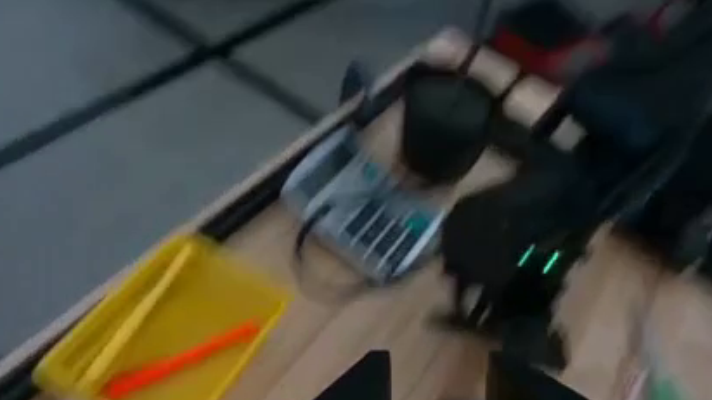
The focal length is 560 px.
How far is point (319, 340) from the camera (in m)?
0.50
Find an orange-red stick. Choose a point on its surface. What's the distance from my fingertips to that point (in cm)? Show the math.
Where the fingertips would meet: at (446, 383), depth: about 11.0 cm
Orange-red stick: at (127, 383), depth: about 42.6 cm
Ahead = object depth - fingertip depth = 42.6 - 11.0 = 31.6 cm
Right of the fingertips: about -21.4 cm
Down from the fingertips: about 5.6 cm
Straight-line distance = sqrt(ahead^2 + right^2 + down^2) = sqrt(31.6^2 + (-21.4)^2 + 5.6^2) = 38.6 cm
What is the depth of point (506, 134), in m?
0.72
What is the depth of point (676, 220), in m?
0.65
